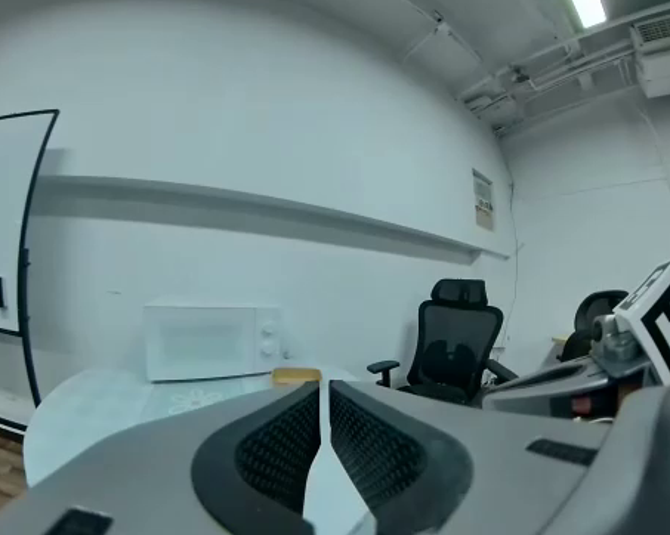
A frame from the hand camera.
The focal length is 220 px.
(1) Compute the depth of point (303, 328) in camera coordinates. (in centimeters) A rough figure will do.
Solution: Close to 119 cm.
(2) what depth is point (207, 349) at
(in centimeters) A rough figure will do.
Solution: Roughly 62 cm from the viewpoint.
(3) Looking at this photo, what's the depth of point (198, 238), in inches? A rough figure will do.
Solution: Depth: 38 in.
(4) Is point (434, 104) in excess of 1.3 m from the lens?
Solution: yep
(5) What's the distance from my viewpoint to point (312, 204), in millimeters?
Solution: Close to 1067 mm.
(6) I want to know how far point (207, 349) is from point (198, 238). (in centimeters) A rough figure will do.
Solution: Somewhere around 58 cm.
